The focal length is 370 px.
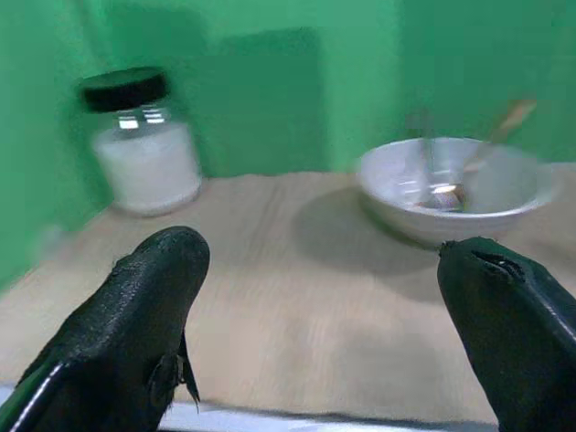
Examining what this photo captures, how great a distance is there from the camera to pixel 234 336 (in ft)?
0.928

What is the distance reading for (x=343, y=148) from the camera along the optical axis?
46.1cm

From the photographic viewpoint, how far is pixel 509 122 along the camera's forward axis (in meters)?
0.391

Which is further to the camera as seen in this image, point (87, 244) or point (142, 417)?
point (87, 244)

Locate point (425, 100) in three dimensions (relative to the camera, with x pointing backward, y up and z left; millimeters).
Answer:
(-412, 129, -154)

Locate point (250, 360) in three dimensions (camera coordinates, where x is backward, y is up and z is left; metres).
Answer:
(-0.265, -0.103, 0.026)

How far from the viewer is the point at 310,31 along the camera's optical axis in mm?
400

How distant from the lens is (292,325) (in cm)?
28.5

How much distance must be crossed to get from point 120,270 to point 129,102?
36.0cm

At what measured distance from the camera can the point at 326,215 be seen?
39.9 centimetres

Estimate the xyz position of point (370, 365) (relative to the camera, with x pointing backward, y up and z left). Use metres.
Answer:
(-0.249, -0.101, -0.056)

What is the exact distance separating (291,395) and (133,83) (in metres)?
0.328

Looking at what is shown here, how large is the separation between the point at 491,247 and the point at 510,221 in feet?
0.756

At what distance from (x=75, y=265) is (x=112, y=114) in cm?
15.9

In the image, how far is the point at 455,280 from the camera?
90mm

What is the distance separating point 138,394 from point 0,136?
0.389 m

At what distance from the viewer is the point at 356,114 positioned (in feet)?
1.430

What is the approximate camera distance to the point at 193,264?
0.301 feet

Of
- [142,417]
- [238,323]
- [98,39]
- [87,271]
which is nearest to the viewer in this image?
[142,417]

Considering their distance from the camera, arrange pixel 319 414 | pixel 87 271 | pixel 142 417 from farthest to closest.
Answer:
pixel 87 271 > pixel 319 414 > pixel 142 417

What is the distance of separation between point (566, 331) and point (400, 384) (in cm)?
19.9

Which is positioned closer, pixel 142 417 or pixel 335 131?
pixel 142 417
